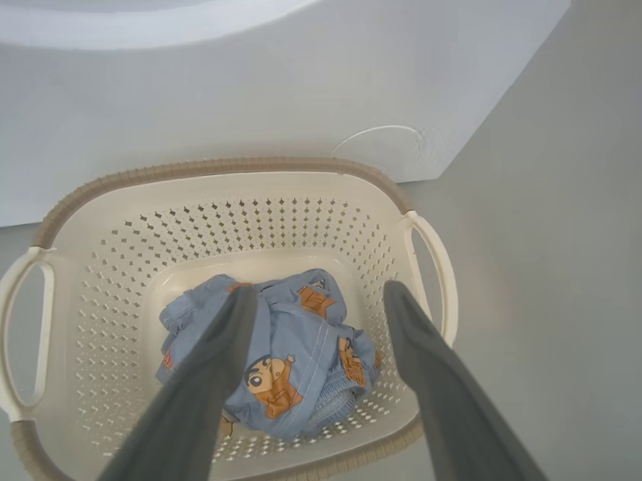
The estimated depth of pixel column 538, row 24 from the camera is 0.214 meters.
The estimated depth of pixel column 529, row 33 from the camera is 0.220 meters.
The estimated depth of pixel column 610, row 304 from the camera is 0.391 meters.
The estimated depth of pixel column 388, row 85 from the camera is 0.245 meters.
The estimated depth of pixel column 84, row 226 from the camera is 0.248 meters.
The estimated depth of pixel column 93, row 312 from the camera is 0.264 meters.
